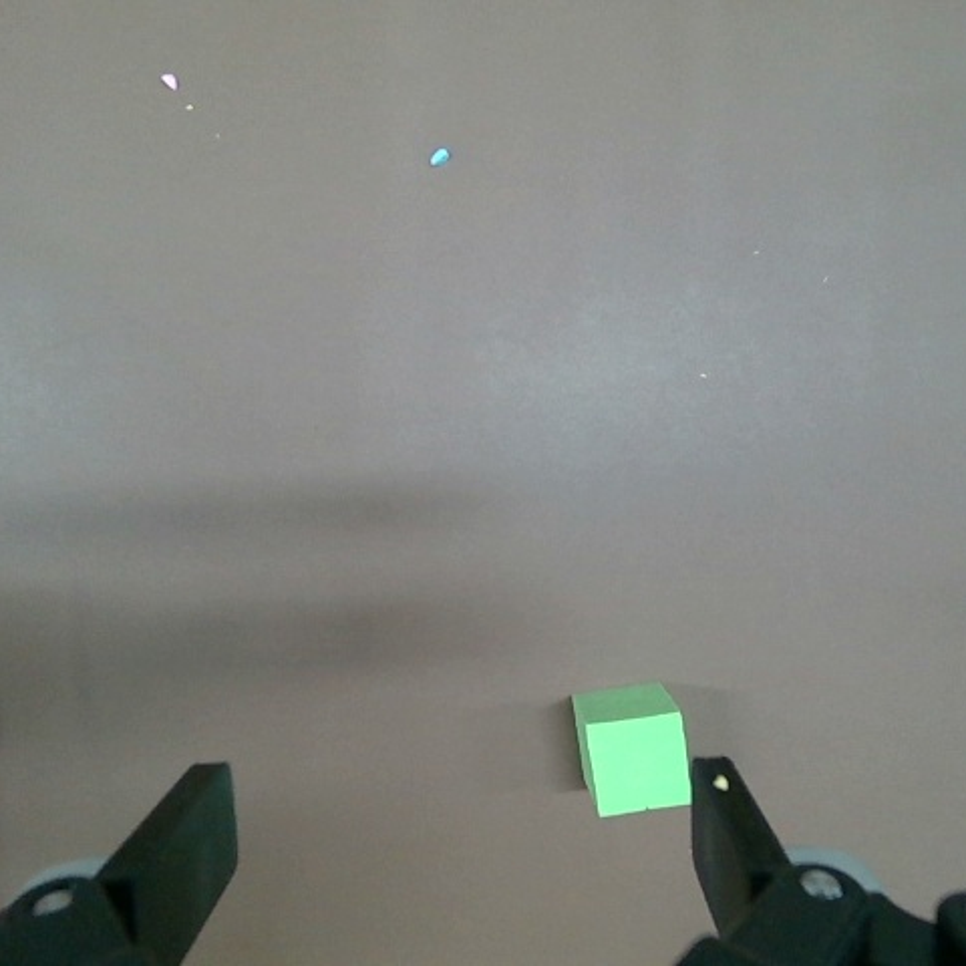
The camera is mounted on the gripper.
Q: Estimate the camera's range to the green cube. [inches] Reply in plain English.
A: The distance between the lens and the green cube is 18.6 inches.
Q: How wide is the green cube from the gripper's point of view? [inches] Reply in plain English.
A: The green cube is approximately 2.5 inches in width.
